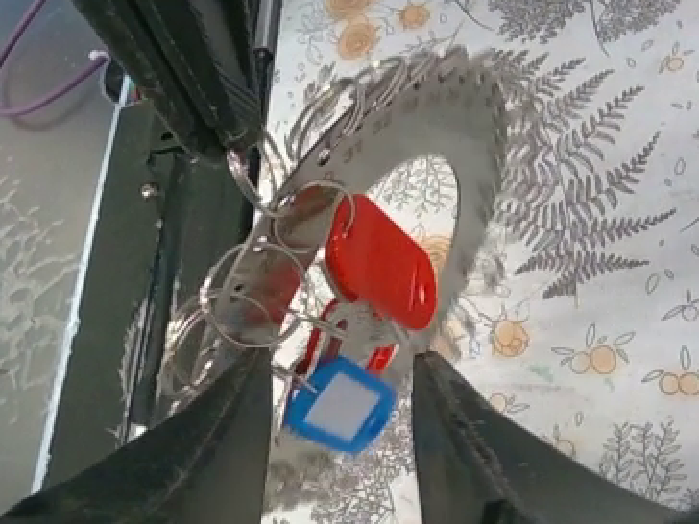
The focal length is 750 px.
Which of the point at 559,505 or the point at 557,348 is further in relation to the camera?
the point at 557,348

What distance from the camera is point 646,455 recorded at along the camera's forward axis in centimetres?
30.9

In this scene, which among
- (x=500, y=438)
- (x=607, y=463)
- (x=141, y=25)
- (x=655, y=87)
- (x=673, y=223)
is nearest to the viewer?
(x=500, y=438)

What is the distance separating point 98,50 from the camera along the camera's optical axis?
1.930 feet

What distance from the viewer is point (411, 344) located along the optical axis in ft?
0.608

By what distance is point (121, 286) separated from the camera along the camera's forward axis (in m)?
0.479

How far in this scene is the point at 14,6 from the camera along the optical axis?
27.32 inches

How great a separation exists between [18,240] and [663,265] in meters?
0.439

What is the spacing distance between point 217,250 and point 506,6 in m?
0.222

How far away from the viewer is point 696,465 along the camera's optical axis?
0.982 ft

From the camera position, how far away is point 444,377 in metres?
0.123

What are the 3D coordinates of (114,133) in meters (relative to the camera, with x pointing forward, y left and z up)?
(0.546, 0.171, 0.093)

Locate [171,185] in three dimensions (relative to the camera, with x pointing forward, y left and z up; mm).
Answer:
(497, 117, 51)

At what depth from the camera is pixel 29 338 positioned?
49.9 centimetres

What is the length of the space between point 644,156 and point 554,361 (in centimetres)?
11.0

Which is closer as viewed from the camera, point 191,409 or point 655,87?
point 191,409

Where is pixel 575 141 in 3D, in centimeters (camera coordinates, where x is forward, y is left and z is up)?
(38.3, -11.4, 6.1)

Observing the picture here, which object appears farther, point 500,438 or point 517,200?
point 517,200

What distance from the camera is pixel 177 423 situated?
10.3 centimetres

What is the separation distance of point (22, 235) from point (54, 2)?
0.241 metres

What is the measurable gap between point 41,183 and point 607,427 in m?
0.440

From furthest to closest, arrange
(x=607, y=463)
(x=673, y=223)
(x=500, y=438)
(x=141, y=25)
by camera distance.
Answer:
(x=673, y=223) → (x=607, y=463) → (x=141, y=25) → (x=500, y=438)

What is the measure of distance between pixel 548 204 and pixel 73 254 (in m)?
0.320
